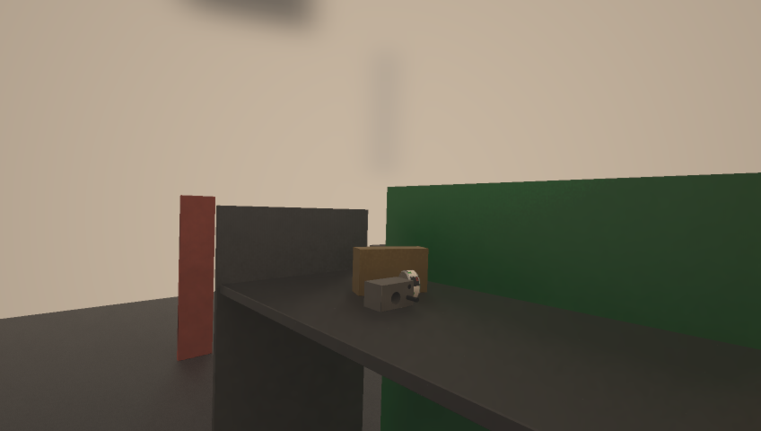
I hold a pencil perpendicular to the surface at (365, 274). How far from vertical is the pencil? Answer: about 90 degrees
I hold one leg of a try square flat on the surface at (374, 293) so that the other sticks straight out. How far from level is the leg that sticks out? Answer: about 0 degrees
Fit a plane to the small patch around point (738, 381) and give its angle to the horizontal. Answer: about 0 degrees
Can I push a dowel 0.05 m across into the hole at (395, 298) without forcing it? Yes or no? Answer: no
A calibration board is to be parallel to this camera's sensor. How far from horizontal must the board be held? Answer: about 89 degrees
